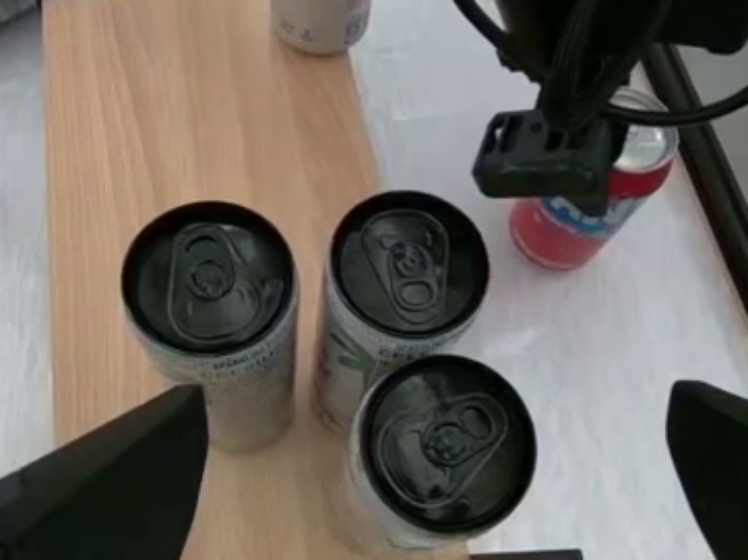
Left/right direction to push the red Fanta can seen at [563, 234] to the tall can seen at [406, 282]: left.
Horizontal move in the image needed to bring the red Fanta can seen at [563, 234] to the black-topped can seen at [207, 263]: left.
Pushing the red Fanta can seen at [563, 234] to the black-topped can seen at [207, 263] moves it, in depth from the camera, closer
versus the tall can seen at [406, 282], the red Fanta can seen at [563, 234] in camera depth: farther
